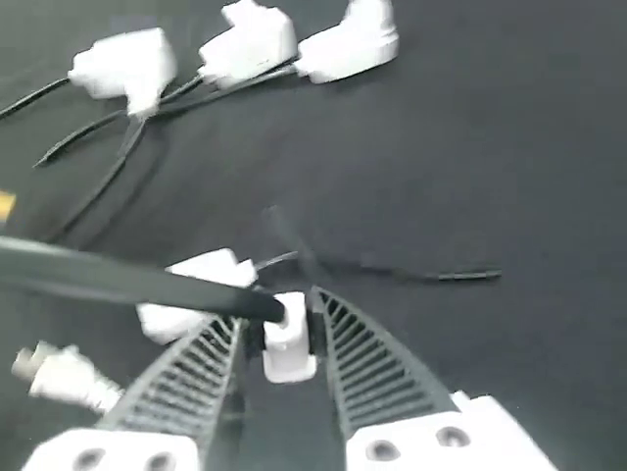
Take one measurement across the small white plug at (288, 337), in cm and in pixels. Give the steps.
Actual span ≈ 1.2 cm
Opposite edges: (263, 341), (308, 335)
Apparent span = sqrt((308 - 263)^2 + (341 - 335)^2) = 45 px
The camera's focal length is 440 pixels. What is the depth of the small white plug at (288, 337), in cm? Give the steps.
Depth = focal length * actual span / apparent span = 440 * 1.2 / 45 = 11.7 cm
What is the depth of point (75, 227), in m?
0.258
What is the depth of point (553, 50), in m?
0.303
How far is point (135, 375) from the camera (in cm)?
22.0
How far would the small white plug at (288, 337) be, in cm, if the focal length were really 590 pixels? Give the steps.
Depth = focal length * actual span / apparent span = 590 * 1.2 / 45 = 15.7 cm
